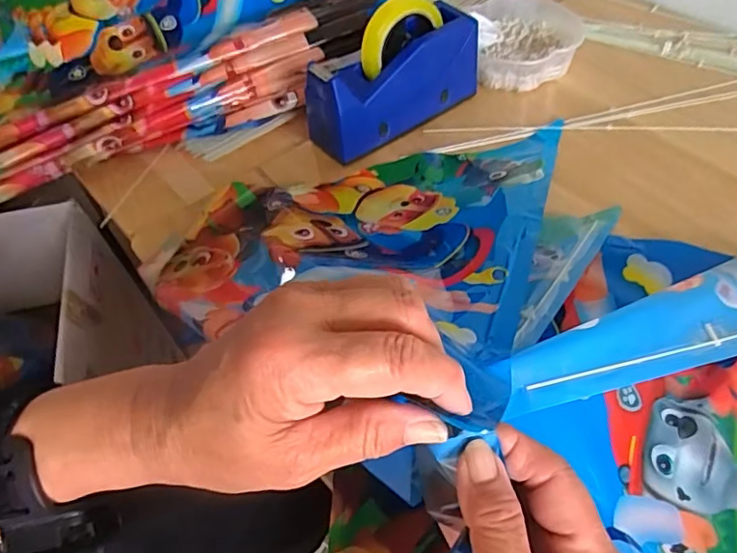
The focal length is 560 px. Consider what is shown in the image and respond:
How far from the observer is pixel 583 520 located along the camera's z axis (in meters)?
0.19

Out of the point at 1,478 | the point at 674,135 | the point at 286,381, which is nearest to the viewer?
the point at 286,381

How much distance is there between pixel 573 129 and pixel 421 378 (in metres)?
0.53

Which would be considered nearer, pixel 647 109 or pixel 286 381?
pixel 286 381

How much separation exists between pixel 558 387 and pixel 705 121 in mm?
485

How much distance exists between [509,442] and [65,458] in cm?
16.8

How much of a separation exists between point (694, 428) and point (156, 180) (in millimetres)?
583

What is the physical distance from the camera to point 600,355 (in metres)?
0.34

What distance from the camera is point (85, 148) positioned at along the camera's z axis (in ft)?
2.05

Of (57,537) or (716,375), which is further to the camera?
(716,375)

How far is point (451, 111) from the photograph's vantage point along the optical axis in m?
0.67

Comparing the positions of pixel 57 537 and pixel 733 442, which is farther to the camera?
pixel 733 442

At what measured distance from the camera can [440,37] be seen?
60.6cm

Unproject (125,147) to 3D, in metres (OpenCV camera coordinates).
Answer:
(-0.265, -0.141, 0.647)

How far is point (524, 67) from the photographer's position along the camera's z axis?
2.164 ft

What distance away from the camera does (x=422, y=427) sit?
0.20 meters

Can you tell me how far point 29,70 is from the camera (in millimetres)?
785

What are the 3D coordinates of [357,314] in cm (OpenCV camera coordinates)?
(-0.4, 1.4, 20.0)

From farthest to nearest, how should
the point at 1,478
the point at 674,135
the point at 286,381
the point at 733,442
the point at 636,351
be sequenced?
the point at 674,135, the point at 733,442, the point at 636,351, the point at 1,478, the point at 286,381

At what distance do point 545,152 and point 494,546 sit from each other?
0.49 metres

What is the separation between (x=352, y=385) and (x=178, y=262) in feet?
1.28

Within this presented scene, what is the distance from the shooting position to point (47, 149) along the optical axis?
2.025 ft

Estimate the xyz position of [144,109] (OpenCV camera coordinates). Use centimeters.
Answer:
(-24.9, -18.5, 65.8)
